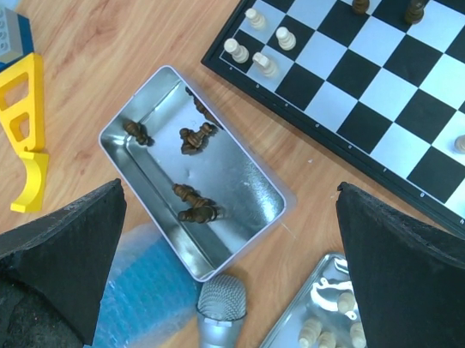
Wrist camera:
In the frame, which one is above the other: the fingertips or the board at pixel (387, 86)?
the board at pixel (387, 86)
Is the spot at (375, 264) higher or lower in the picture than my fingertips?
lower
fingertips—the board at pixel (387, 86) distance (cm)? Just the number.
23.4
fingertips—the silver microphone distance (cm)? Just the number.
22.9
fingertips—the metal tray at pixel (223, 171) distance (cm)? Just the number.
24.4
